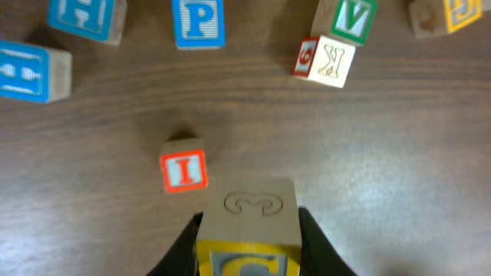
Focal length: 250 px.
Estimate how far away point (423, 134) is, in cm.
25.3
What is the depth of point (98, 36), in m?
0.142
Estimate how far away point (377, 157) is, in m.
0.248
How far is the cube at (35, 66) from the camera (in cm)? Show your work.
Real size ≈ 3.2 cm
Opposite edges: (30, 101), (38, 47)
Apparent size = sqrt((38 - 30)^2 + (101 - 47)^2) = 55 px
Depth = focal length * real size / apparent size = 250 * 3.2 / 55 = 14.5 cm
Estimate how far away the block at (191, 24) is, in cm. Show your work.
Real size ≈ 3.0 cm
Opposite edges: (174, 25), (224, 23)
Apparent size = sqrt((224 - 174)^2 + (25 - 23)^2) = 50 px
Depth = focal length * real size / apparent size = 250 * 3.0 / 50 = 15.0 cm
